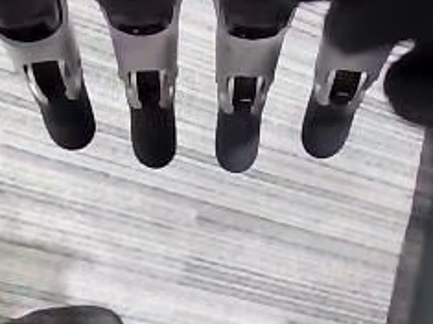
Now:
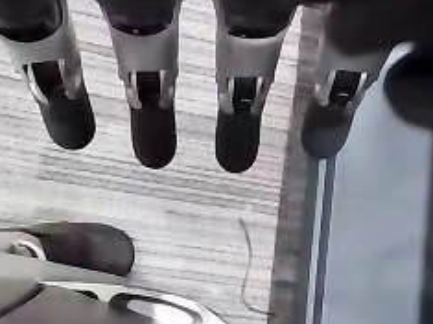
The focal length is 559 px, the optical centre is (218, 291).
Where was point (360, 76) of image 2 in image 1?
on the gripper
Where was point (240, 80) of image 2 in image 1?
on the gripper
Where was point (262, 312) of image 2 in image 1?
out of view
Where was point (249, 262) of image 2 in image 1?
out of view
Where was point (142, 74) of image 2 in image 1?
on the gripper
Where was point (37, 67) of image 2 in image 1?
on the gripper
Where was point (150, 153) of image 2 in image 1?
on the gripper
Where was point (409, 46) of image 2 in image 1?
on the gripper
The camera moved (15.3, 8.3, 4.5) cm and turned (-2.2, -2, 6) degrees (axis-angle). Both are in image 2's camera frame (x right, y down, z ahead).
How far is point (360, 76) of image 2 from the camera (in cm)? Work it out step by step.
Match in image 1: it moves with the camera, so can't triangulate
Depth ≈ 15.6 cm
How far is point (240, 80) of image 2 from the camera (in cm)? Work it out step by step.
Match in image 1: it moves with the camera, so can't triangulate
Depth ≈ 17.6 cm
